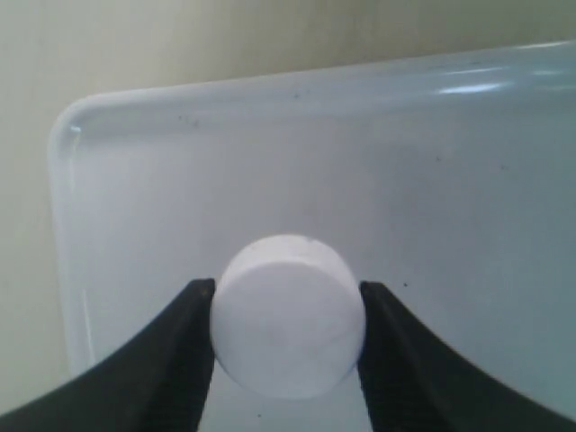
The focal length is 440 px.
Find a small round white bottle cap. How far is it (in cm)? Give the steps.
Position in the image: (289, 319)
Edges: (211, 316), (364, 316)
Apparent size = 364 - 211 = 153 px
Physical size ≈ 3.6 cm
Distance from the camera = focal length · physical size / apparent size = 440 · 3.6 / 153 = 10.4 cm
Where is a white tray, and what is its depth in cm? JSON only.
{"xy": [428, 166], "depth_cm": 17.9}
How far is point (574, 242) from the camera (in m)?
0.168
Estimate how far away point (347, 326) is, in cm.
10.1
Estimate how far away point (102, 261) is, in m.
0.223
